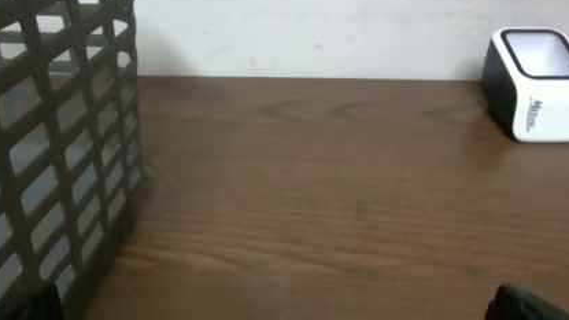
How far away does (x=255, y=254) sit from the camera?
33.9cm

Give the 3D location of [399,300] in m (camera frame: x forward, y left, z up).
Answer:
(0.305, -0.077, -0.094)

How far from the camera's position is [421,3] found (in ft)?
1.848

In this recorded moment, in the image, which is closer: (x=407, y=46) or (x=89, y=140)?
(x=89, y=140)

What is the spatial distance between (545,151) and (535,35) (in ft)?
0.462

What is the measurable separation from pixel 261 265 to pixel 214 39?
36.5 centimetres

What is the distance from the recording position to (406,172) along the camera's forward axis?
43.1 cm

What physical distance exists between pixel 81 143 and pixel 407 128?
14.09 inches

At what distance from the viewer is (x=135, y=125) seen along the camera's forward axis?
0.316 m

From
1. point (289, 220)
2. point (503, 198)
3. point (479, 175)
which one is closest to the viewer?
point (289, 220)

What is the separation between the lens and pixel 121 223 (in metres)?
0.324

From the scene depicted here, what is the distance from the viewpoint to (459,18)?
0.572 metres

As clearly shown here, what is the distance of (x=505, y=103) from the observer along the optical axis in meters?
0.486

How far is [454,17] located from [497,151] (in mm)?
205

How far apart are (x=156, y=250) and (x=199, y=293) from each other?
56 mm

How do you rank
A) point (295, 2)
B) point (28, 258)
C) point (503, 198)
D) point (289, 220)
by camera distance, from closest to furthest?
point (28, 258) → point (289, 220) → point (503, 198) → point (295, 2)

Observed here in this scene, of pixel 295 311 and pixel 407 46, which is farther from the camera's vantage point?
pixel 407 46

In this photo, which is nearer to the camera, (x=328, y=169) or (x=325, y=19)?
(x=328, y=169)

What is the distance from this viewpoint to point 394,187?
16.14 inches

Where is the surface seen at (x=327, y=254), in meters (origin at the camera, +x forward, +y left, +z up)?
(0.339, -0.032, -0.071)

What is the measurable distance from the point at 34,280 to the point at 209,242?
15.0cm

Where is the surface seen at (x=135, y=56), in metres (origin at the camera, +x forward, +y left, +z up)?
(0.300, 0.102, 0.070)

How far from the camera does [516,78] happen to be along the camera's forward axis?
46.1 centimetres
